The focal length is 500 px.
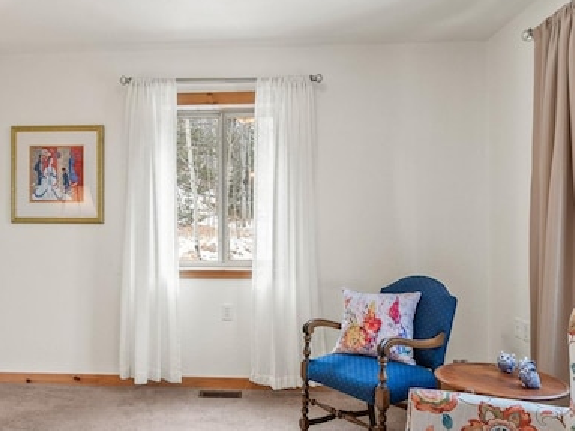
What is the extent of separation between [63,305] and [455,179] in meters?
3.02

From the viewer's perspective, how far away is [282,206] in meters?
3.52

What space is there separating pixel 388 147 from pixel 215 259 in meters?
1.49

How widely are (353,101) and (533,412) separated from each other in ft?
8.19

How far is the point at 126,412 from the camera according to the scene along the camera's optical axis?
3013mm

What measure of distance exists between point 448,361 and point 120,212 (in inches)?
103

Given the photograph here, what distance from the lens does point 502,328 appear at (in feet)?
11.6

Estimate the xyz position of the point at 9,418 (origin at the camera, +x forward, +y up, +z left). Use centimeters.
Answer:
(279, -126, 172)

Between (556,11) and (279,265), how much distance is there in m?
2.09

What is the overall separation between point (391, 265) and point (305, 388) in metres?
1.23

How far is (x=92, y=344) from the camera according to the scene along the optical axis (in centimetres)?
352

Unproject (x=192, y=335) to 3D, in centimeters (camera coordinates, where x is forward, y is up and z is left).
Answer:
(358, -90, 71)

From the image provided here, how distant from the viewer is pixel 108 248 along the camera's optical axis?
357 cm

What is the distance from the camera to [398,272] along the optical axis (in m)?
3.70

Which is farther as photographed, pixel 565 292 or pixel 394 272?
pixel 394 272

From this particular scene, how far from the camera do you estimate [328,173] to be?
12.1ft

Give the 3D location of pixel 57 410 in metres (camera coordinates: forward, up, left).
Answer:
(2.96, -1.27, 1.48)

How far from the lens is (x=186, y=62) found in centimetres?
365

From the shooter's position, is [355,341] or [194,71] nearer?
[355,341]

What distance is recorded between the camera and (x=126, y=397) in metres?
3.28

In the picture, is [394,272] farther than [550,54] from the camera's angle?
Yes
